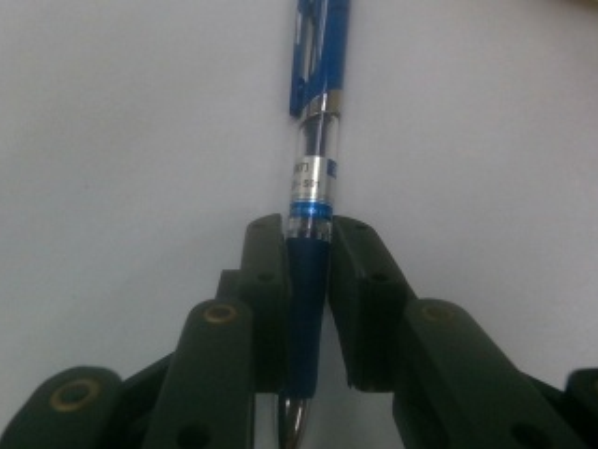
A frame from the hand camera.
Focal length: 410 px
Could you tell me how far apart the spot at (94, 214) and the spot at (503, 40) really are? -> The direct distance between the spot at (94, 214) and the spot at (503, 40) works out to 13.5 cm.
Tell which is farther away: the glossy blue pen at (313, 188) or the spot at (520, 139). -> Given the glossy blue pen at (313, 188) and the spot at (520, 139), the farther one from the lens is the spot at (520, 139).
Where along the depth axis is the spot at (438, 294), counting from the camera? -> The distance between the lens and the spot at (438, 294) is 11.4 cm.
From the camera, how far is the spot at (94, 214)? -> Relative to the camera, the spot at (94, 214) sits at a depth of 10.9 cm.
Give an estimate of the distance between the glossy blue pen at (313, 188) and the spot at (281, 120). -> The segment joining the glossy blue pen at (313, 188) and the spot at (281, 120) has a length of 3.5 cm.
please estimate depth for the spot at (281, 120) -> The spot at (281, 120) appears at a camera distance of 12.0 cm.
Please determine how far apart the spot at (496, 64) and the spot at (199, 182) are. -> The segment joining the spot at (496, 64) and the spot at (199, 182) has a length of 9.8 cm.
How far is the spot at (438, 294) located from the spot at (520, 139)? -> Between the spot at (438, 294) and the spot at (520, 139), the distance is 5.4 cm.
